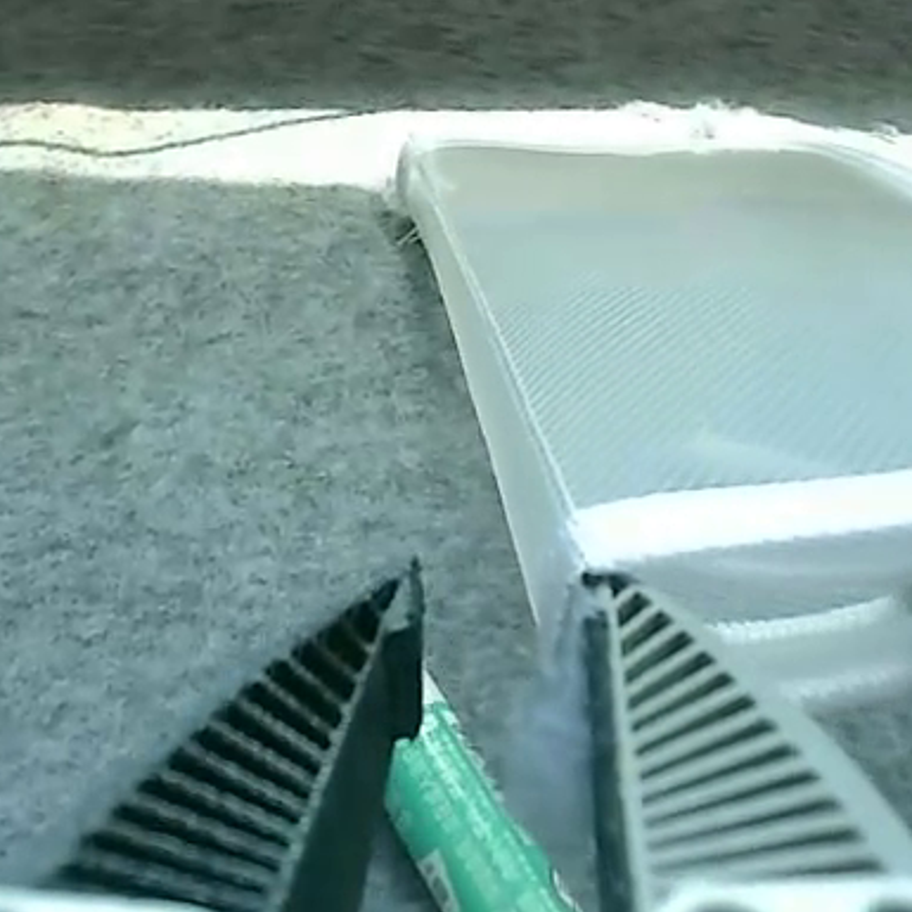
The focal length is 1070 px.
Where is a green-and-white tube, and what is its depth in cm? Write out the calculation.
Location: (491, 865)
Opposite edges: (433, 892), (526, 832)
Size in the image = sqrt((526 - 433)^2 + (892 - 832)^2) = 111 px
Real size: about 1.8 cm
Distance from the camera = focal length * real size / size in the image = 1070 * 1.8 / 111 = 17.4 cm
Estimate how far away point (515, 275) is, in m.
0.28
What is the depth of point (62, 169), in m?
0.33
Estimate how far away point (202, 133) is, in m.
0.34
